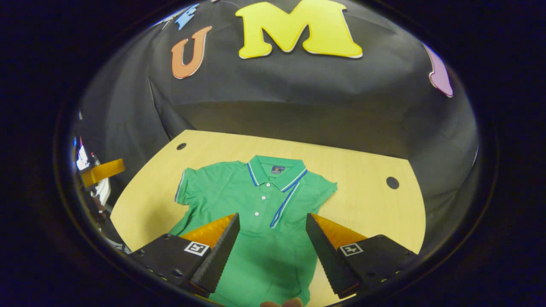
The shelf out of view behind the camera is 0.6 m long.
(1) Which sits further from the lens, the spot at 191,115 or the pale wooden counter at 367,192?
Solution: the spot at 191,115
(2) How far into the scene is the spot at 226,222, counting from the camera?
Solution: 11.9 cm
(3) The spot at 261,237 vs the collar at 277,169: is the first one nearer the camera?
Solution: yes
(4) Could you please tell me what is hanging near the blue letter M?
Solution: The M is yellow, not blue; an orange U is nearby.
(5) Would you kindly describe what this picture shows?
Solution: A fisheye view shows a green polo shirt lying on a pale wooden table between two gripper fingers, with colourful letters on a dark backdrop behind it.
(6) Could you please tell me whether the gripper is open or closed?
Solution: The gripper is open.
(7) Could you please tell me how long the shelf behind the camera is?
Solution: The shelf behind the camera is 0.6 m long.
(8) Say which is more distant from the camera: the spot at 187,174 or the spot at 252,135.
Solution: the spot at 252,135
